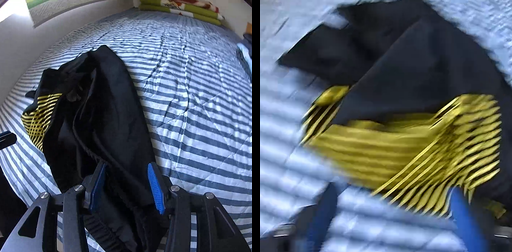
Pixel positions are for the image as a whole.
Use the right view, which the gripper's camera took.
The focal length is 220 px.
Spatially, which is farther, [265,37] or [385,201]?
[265,37]

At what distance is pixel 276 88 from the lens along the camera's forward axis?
212mm

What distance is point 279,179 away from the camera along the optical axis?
0.17 metres

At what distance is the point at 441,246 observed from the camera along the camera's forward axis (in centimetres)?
17.3

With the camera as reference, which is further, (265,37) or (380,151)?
(265,37)

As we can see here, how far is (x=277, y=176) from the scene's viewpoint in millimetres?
172

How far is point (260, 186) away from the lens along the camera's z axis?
16.4 cm

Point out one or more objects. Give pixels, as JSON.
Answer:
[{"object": "pants", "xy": [429, 55]}]

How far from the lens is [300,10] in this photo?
27.9 cm

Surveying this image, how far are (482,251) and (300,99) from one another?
0.665 feet

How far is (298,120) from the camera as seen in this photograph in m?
0.20

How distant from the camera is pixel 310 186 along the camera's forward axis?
17.6 cm

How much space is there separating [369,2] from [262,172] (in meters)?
0.26

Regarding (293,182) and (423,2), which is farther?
(423,2)

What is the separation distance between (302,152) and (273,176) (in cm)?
3.4

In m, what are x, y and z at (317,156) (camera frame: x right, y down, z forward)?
(-0.061, 0.027, 0.189)

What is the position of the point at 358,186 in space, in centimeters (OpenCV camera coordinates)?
(-2.4, 5.2, 18.6)

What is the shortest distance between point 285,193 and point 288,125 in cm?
6.5
